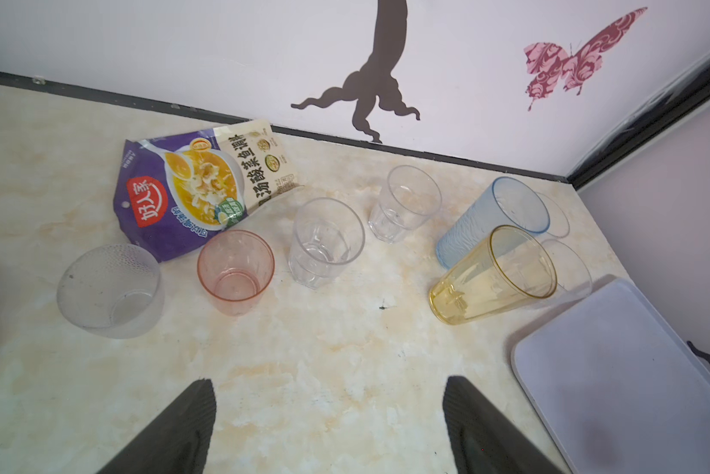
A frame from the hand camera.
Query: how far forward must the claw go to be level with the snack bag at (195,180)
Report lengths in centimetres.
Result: 32.5 centimetres
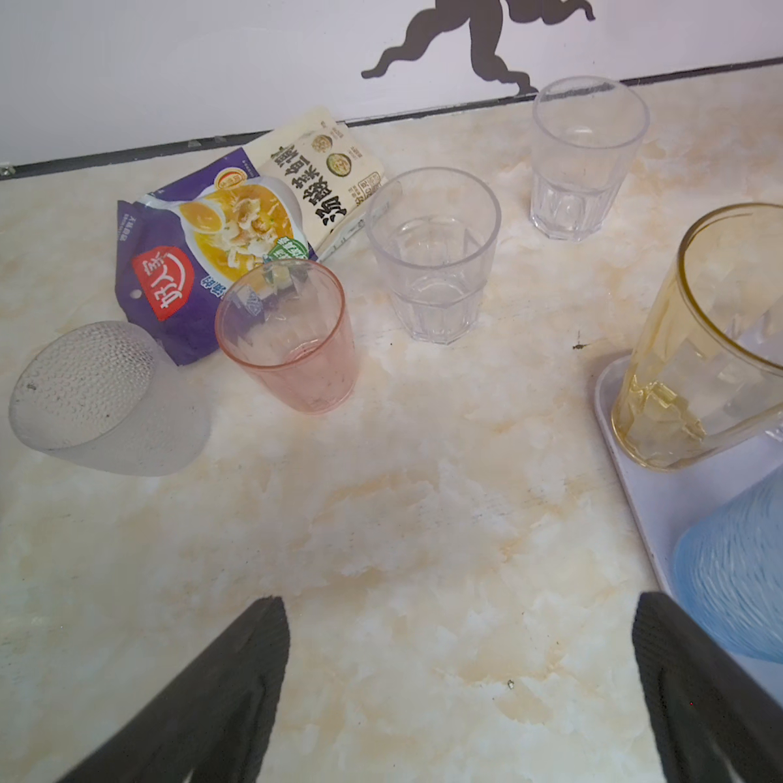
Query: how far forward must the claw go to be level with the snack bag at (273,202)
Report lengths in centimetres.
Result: 33.5 centimetres
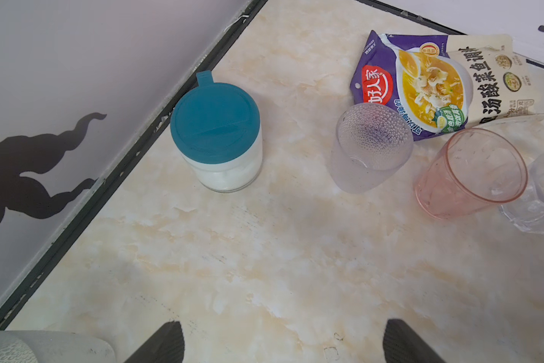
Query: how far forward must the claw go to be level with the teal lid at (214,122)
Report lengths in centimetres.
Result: 18.1 centimetres
